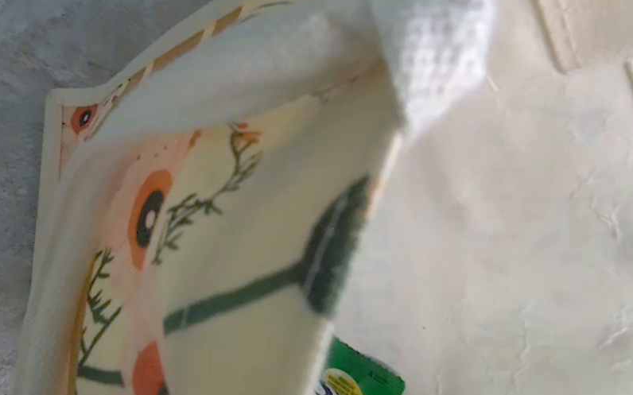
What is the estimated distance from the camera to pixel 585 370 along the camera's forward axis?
28.7cm

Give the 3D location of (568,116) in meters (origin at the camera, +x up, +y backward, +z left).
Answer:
(0.032, -0.259, -0.103)

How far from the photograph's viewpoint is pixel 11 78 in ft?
1.101

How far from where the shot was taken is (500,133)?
264 millimetres

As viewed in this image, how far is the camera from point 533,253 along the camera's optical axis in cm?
29.3

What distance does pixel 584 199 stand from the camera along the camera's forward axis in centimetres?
27.2

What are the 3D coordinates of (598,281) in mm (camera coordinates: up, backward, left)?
(-37, -282, -125)

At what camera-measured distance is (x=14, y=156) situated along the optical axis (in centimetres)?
32.1

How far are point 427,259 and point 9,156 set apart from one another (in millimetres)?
264

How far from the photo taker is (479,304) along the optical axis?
12.08 inches

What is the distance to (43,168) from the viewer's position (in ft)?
1.074

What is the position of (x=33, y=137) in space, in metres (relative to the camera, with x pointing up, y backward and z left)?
(0.038, -0.334, 0.193)

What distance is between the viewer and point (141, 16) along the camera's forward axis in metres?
0.424
